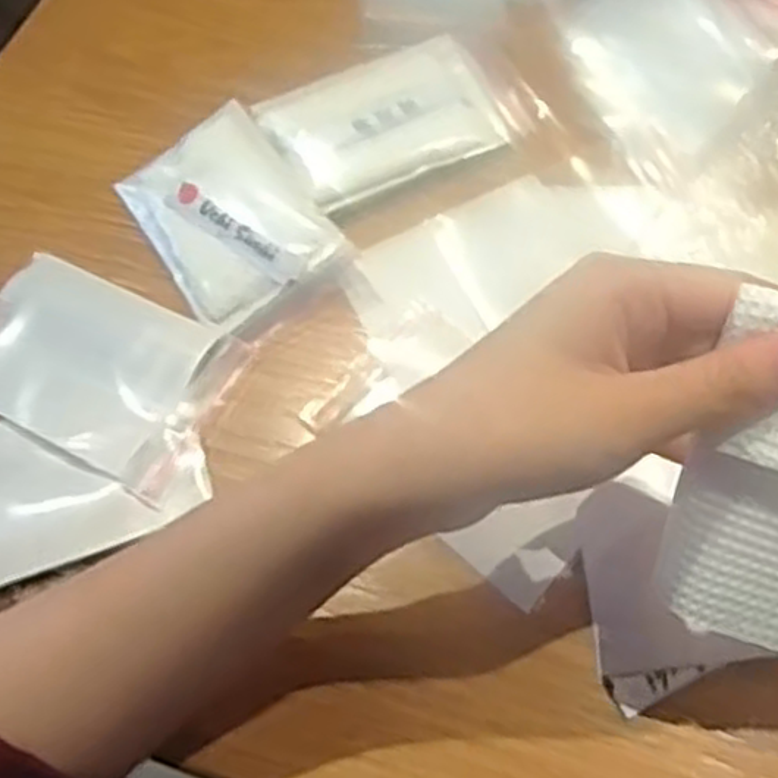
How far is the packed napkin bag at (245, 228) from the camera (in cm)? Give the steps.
Edges: (173, 144), (281, 293)
True size ≈ 7.8 cm
Size in the image = √((281 - 173)² + (293 - 144)²) = 184 px
Focal length ≈ 990 px
Depth = focal length · true size / size in the image = 990 · 7.8 / 184 = 42.0 cm
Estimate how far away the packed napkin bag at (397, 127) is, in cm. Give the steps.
Edges: (288, 162), (487, 84)
True size ≈ 9.5 cm
Size in the image = √((487 - 288)² + (162 - 84)²) = 214 px
Depth = focal length · true size / size in the image = 990 · 9.5 / 214 = 43.9 cm
